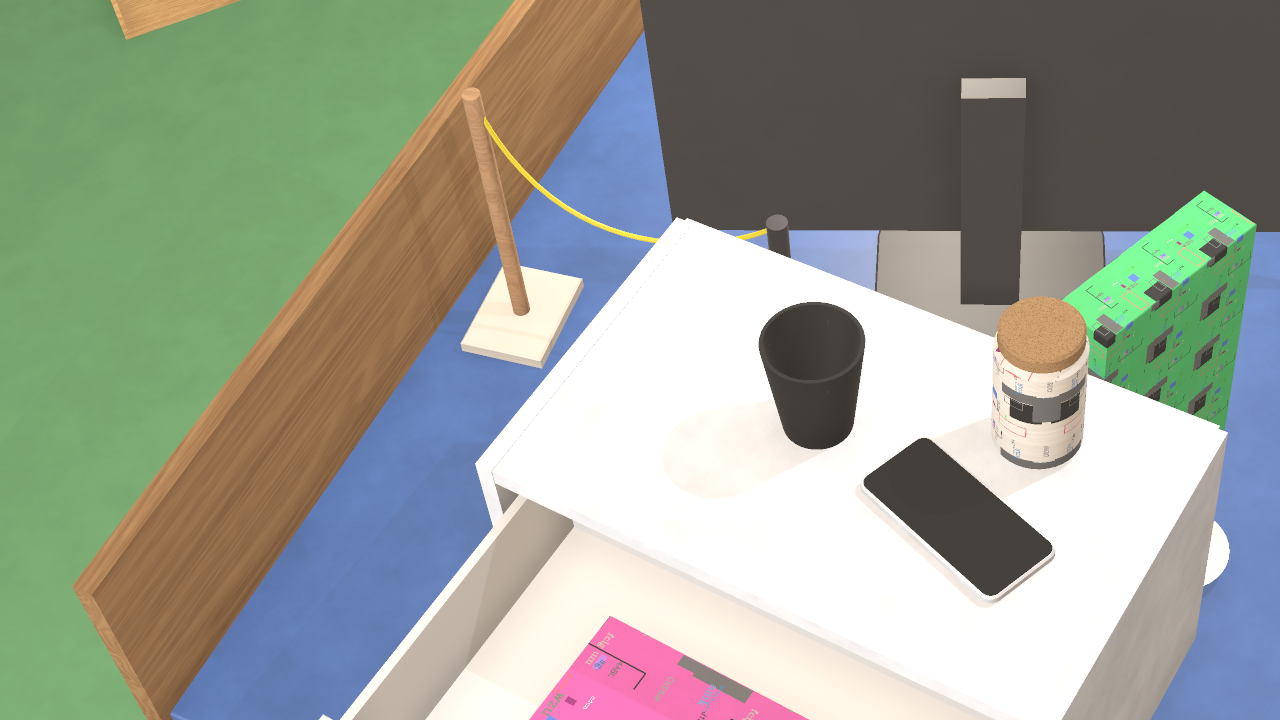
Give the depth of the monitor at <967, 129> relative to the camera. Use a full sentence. Looking through the camera, the monitor at <967, 129> is about 187 cm away.
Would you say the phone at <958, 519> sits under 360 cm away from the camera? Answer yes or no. yes
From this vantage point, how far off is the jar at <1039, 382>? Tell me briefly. The jar at <1039, 382> is at a depth of 150 cm.
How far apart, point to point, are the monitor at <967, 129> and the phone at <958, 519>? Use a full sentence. The actual distance between the monitor at <967, 129> and the phone at <958, 519> is close to 45 cm.
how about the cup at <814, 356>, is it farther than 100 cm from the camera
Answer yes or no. yes
